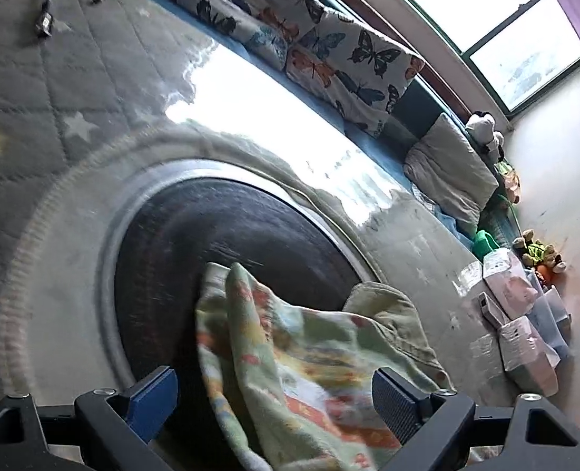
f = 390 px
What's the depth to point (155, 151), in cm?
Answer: 25.8
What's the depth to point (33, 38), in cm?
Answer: 23.3
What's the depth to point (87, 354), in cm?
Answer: 15.2
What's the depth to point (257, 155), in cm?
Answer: 34.5
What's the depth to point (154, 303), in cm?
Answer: 19.3
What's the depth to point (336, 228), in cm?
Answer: 36.7
